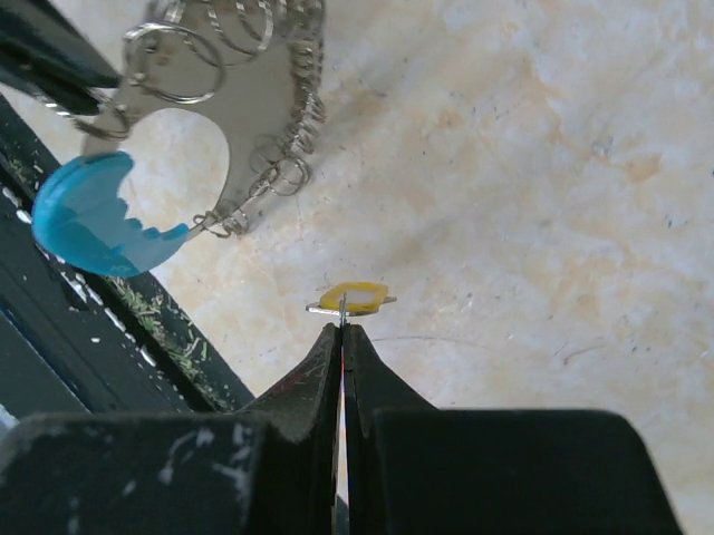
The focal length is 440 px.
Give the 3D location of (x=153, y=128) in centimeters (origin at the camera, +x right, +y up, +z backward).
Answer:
(-12.7, 8.9, -27.2)

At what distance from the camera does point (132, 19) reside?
0.26 metres

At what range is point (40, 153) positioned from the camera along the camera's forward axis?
0.29m

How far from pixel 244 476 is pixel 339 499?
3.8cm

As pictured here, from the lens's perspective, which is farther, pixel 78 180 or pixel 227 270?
pixel 227 270

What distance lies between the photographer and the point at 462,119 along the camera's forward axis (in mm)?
250

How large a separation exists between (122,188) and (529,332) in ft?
0.90

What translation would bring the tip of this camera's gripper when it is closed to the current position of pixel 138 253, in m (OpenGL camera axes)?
(-0.083, 0.027, -0.024)

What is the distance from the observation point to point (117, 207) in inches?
5.62

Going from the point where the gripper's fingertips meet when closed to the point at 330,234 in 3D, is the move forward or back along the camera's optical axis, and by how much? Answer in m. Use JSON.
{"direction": "forward", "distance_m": 0.122}

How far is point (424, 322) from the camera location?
275 mm

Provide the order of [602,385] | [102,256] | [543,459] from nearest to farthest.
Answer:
[543,459]
[102,256]
[602,385]

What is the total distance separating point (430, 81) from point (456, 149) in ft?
0.14

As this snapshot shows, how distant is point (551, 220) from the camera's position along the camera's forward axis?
25.5cm

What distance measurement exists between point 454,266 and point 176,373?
208 millimetres

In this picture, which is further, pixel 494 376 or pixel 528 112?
pixel 494 376

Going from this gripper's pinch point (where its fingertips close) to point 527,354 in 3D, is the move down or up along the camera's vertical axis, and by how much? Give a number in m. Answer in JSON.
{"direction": "down", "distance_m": 0.032}

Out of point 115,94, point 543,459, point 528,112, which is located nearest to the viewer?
point 543,459

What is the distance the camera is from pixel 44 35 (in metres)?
0.10

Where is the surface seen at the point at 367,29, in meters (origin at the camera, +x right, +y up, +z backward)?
(0.006, 0.137, -0.246)

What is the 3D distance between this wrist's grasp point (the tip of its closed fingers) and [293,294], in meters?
0.14

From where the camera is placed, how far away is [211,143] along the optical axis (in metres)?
0.27

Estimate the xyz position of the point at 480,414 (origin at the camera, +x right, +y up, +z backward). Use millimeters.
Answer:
(10, -11, -34)

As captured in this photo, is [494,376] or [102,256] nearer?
[102,256]

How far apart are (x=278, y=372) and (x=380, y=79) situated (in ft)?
0.64

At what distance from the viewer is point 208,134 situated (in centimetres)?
26.8

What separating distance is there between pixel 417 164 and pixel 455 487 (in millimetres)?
242
